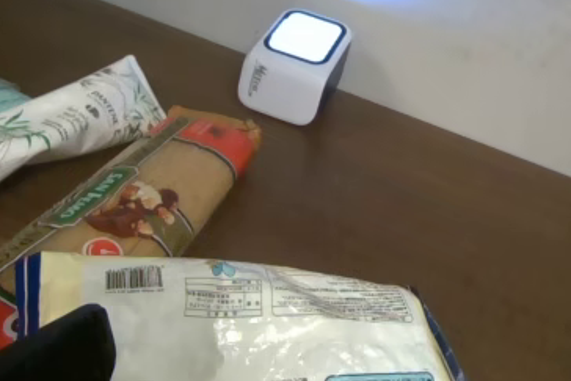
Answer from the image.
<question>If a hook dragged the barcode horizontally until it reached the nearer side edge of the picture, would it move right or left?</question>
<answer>Left.</answer>
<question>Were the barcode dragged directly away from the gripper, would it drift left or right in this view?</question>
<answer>Left.</answer>
